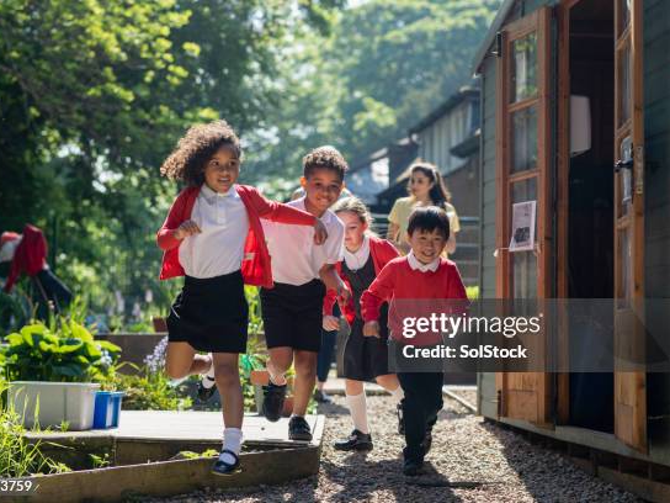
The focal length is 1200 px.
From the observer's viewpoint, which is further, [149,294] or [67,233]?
[67,233]

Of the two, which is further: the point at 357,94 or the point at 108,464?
the point at 357,94

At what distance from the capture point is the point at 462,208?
30.3 metres

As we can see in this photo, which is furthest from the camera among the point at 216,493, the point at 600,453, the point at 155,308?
the point at 155,308

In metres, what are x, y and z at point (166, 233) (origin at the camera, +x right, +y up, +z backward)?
(-0.78, 0.08, -5.60)

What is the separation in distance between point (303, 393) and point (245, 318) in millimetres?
840

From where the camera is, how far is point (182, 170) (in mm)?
5847

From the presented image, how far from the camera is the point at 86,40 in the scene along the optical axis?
16.2m

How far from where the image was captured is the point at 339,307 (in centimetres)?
793

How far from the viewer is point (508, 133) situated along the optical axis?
8.13 m

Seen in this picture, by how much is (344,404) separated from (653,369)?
15.9ft

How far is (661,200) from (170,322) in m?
2.47

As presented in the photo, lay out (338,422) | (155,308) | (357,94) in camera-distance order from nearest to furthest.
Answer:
(338,422) → (155,308) → (357,94)

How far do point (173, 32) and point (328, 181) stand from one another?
2133cm

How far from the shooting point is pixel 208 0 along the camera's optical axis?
2876 centimetres

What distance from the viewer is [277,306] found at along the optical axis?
6403 mm

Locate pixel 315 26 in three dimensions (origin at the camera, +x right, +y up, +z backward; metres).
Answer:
(-0.48, 5.65, -30.25)

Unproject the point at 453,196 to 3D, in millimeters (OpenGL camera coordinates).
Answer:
(3023, 1394, -30649)

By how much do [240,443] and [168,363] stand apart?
2.08 ft

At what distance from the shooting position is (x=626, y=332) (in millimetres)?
5987

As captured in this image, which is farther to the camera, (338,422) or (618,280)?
(338,422)

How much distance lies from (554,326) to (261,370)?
205 centimetres

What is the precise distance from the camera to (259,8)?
94.2 feet
